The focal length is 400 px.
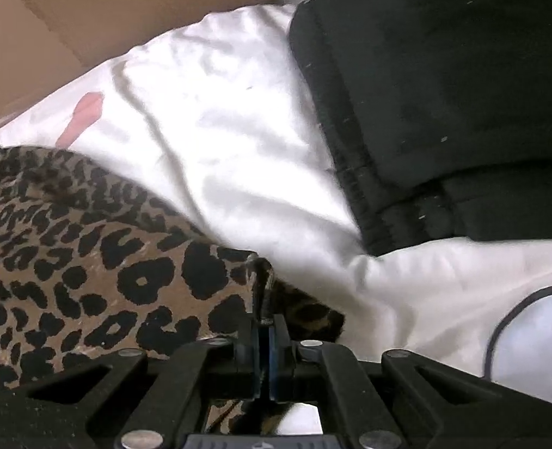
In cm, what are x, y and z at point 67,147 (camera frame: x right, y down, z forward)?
(-18.9, -7.0, 33.0)

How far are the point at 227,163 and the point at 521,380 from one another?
0.674 ft

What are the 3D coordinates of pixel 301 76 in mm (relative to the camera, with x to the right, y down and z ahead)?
(19, -106, 277)

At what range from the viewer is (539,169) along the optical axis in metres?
0.17

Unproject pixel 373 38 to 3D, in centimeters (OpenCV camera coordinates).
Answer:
(6.3, -11.9, 23.6)

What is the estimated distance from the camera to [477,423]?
5.7 centimetres

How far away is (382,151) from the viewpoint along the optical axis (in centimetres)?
20.2

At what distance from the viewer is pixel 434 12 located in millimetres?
224

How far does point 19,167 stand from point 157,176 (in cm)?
16.2

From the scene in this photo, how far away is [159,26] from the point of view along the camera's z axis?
37.9cm

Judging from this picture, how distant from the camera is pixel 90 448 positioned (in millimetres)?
50

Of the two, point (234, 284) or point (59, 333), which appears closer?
point (234, 284)

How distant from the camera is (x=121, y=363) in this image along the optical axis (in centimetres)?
8.1

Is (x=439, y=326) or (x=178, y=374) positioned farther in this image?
(x=439, y=326)

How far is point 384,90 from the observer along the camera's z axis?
0.22 metres

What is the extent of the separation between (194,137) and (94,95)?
0.15 meters

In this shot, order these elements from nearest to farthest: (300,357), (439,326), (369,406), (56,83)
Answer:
(369,406)
(300,357)
(439,326)
(56,83)

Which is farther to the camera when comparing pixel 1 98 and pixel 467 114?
pixel 1 98

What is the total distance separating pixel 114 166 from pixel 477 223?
0.818 feet

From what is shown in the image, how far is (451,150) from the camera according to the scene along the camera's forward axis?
0.18 metres

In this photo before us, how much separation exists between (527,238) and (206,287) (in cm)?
15.2

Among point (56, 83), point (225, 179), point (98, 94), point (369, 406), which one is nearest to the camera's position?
point (369, 406)

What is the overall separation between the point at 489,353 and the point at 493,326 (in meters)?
0.01
